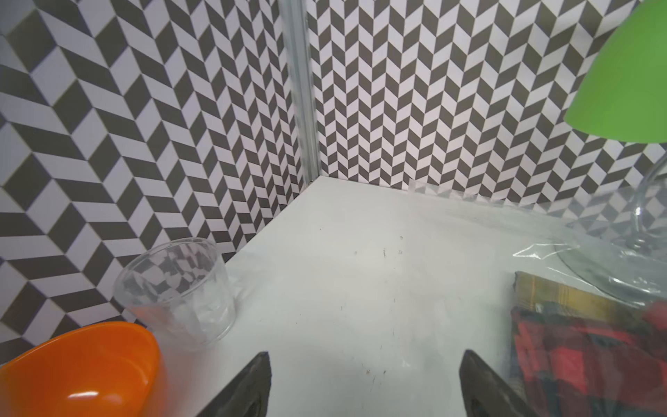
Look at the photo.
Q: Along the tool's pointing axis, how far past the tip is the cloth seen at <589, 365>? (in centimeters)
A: 6.6 centimeters.
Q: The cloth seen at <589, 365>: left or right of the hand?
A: Right.
